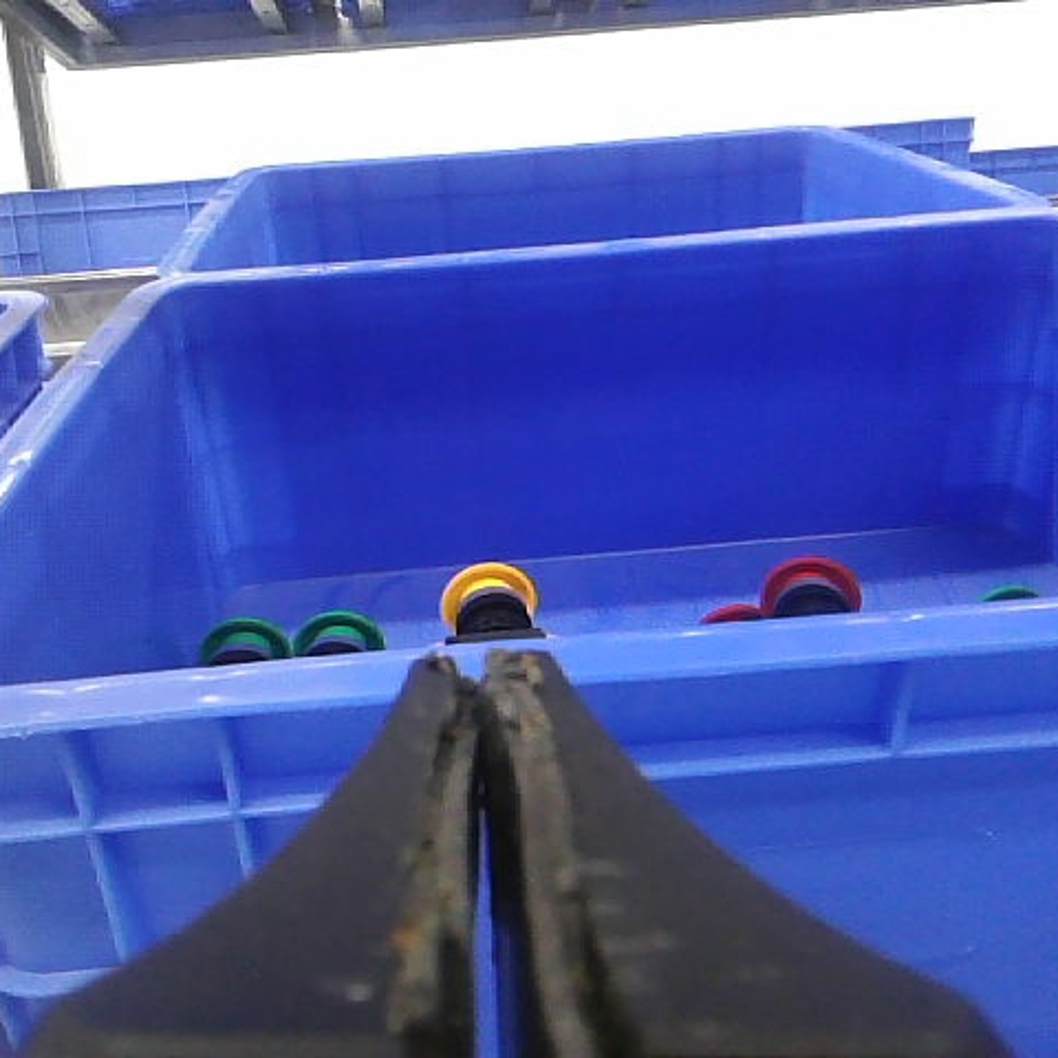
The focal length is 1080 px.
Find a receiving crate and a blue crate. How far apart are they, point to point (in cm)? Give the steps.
Receiving crate: pixel (653, 419), depth ≈ 52.0 cm
Blue crate: pixel (408, 208), depth ≈ 79.4 cm
Difference across the image ≈ 21.7 cm
Depth difference = 79.4 - 52.0 = 27.4 cm
Straight-line distance = sqrt(difference across the image^2 + depth difference^2) = sqrt(21.7^2 + 27.4^2) = 35.0 cm
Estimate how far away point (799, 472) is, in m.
0.54
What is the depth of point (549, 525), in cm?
54.1
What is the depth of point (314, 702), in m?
0.20
